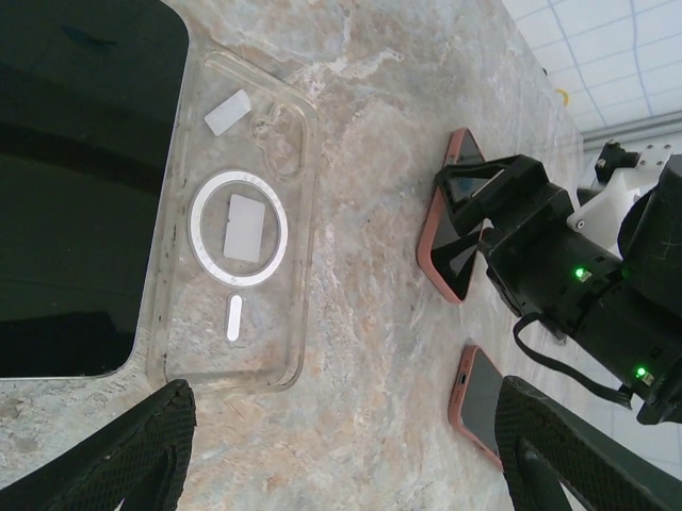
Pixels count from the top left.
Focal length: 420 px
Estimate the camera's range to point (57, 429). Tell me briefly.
Looking through the camera, point (57, 429) is about 140 mm away.

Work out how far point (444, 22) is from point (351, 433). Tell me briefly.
The estimated distance from point (351, 433) to point (444, 22) is 355 mm.

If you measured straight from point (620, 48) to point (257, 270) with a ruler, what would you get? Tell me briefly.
Taking depth into account, point (620, 48) and point (257, 270) are 658 mm apart.

